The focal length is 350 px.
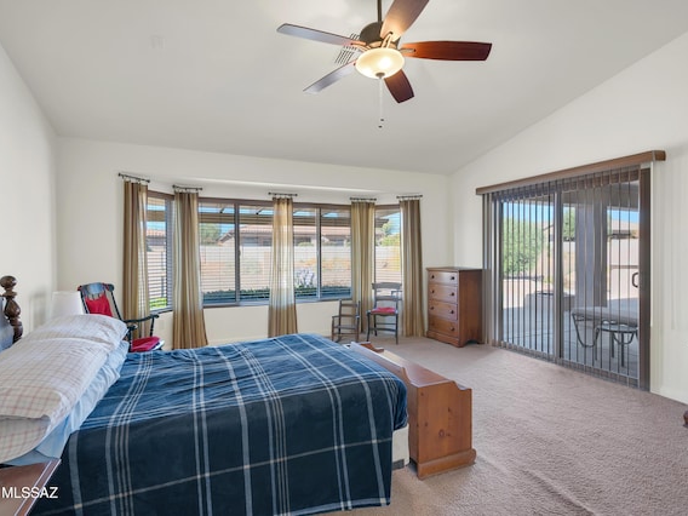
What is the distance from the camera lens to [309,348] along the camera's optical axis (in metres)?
2.48

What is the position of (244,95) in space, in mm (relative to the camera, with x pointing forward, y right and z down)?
(3320, -939, -1528)

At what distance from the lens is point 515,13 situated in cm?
267

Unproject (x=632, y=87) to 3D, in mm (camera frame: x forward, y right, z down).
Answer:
(3356, 2718, -1601)

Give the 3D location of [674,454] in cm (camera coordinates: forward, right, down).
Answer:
(229, 212, 126)

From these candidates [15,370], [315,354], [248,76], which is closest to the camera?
[15,370]

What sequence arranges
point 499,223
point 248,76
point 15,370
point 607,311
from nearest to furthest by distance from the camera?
point 15,370 < point 248,76 < point 607,311 < point 499,223

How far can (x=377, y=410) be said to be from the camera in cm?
180

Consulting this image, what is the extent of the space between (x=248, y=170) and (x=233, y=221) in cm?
85

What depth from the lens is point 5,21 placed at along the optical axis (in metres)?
2.23

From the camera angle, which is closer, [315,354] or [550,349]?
[315,354]

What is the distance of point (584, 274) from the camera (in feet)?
12.5

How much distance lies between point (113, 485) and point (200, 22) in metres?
2.75

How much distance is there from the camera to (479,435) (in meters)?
2.56

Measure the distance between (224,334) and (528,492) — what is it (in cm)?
392

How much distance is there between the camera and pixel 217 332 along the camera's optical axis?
480cm

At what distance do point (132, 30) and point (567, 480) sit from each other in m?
4.01

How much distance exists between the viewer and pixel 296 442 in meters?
1.63

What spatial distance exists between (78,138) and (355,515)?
169 inches

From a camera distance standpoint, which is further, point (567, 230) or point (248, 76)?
point (567, 230)

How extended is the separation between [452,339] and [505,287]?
1006 millimetres

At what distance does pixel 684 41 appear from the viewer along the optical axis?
9.86 ft

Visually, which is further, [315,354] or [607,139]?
[607,139]
